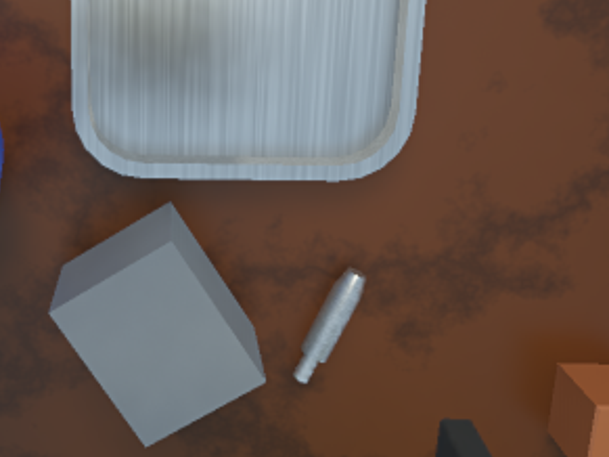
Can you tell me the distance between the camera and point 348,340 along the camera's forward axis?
0.296 metres

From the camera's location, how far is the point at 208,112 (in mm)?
254

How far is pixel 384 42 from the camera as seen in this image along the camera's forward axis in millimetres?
256

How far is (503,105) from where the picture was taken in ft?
0.896

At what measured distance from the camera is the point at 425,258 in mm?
289

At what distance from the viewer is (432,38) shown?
0.261 m

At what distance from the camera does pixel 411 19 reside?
245 mm

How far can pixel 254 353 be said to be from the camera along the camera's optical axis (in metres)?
0.263

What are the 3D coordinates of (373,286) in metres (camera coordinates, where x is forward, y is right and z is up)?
(0.290, 0.022, -0.019)
